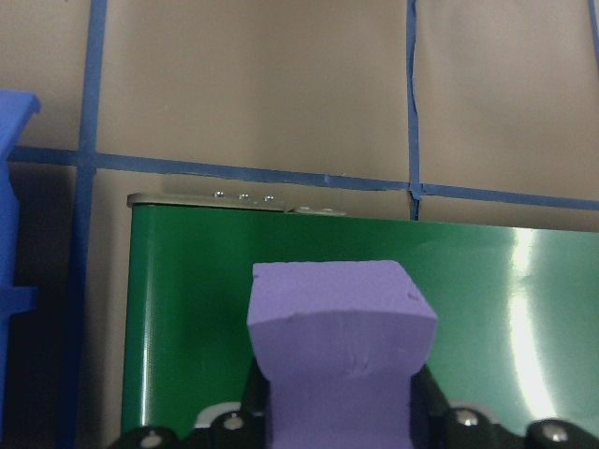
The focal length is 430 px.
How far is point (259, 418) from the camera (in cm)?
11.3
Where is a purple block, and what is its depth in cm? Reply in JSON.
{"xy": [342, 331], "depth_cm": 13.6}
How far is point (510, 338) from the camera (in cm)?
28.5
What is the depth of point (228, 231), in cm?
23.6
